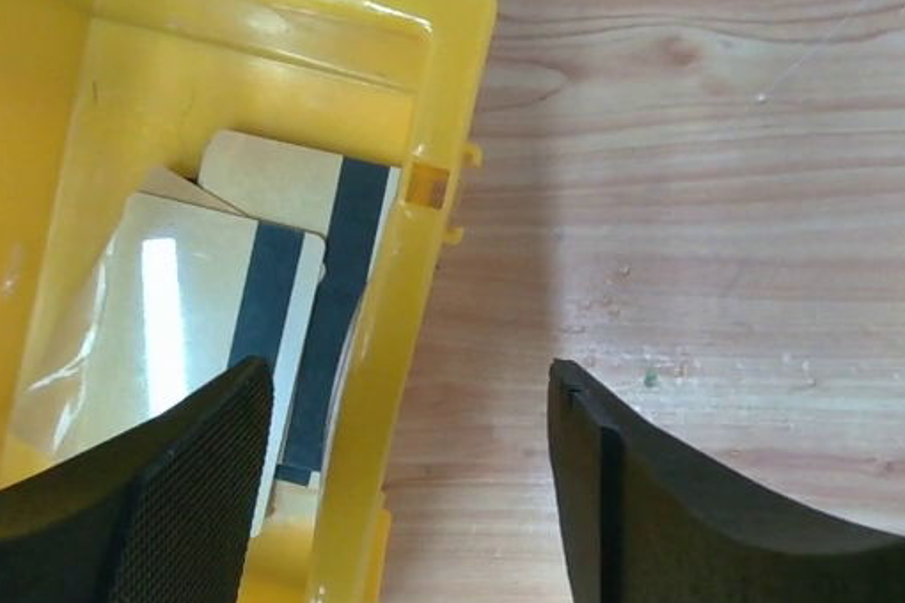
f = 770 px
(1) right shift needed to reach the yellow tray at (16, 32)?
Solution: No
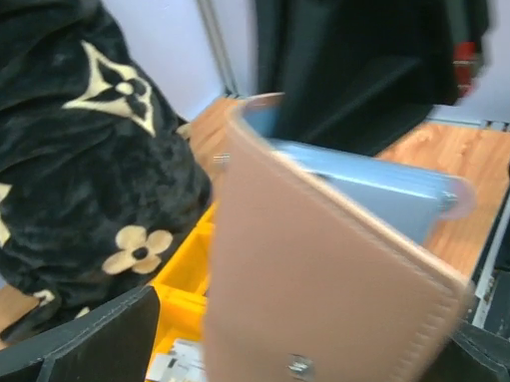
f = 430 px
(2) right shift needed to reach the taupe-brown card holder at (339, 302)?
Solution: Yes
